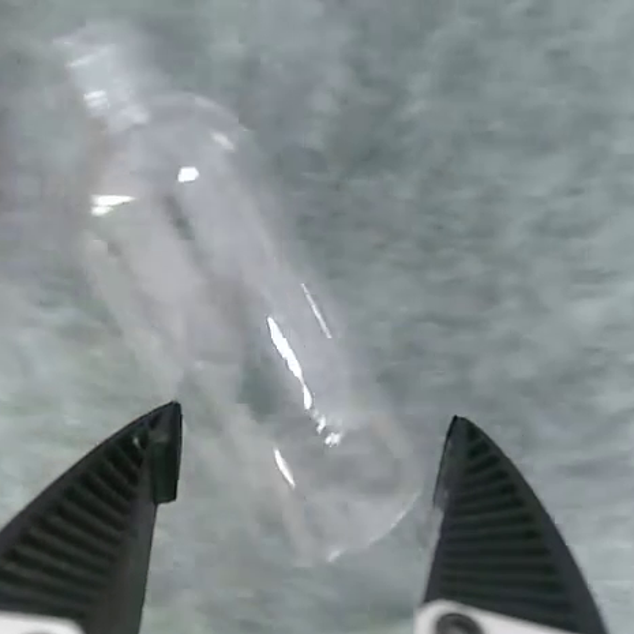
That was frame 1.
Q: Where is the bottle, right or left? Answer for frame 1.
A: Left
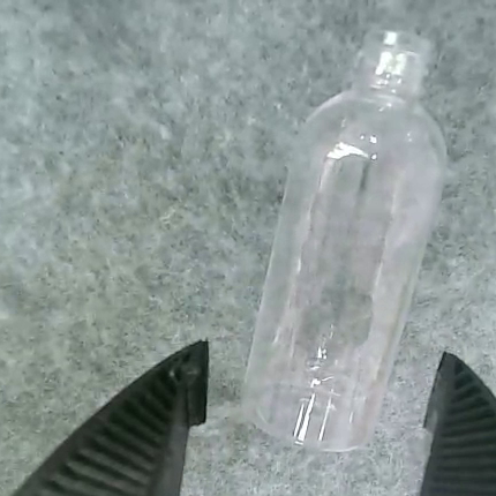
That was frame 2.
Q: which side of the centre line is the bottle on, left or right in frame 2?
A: Right
